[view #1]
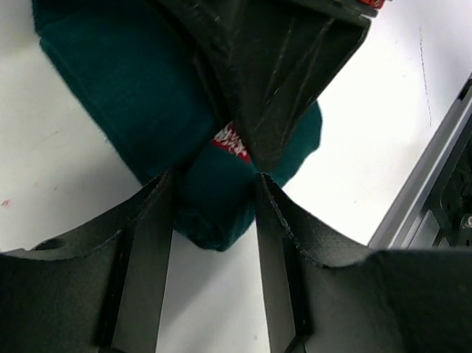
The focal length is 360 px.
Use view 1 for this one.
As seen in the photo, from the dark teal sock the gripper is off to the right.
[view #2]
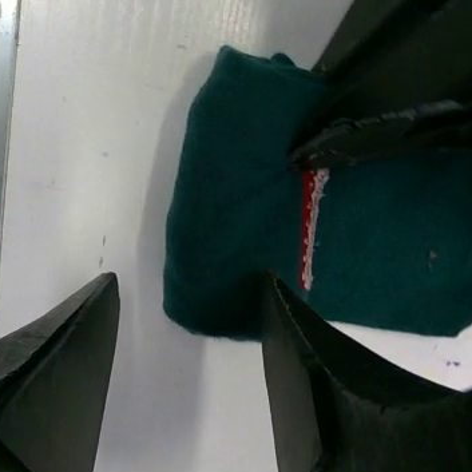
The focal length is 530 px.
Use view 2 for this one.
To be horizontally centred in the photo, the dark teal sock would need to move left.
